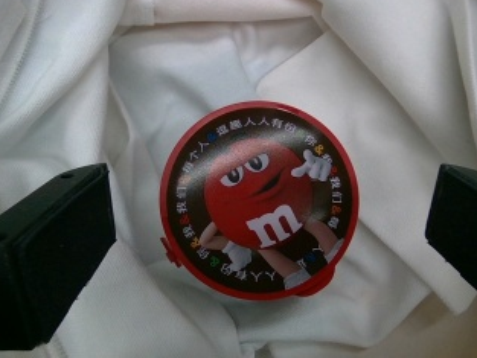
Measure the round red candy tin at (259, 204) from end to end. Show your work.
True span ≈ 6.3 cm
Edges: (259, 102), (259, 299)
Span in the image = 299 − 102 = 197 px
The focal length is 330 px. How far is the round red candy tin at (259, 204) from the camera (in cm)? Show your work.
Depth = focal length × true span / span in the image = 330 × 6.3 / 197 = 10.6 cm
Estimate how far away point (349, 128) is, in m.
0.185
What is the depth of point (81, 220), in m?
0.077
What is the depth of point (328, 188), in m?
0.105
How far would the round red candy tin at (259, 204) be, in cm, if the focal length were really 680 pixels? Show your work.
Depth = focal length × true span / span in the image = 680 × 6.3 / 197 = 21.7 cm
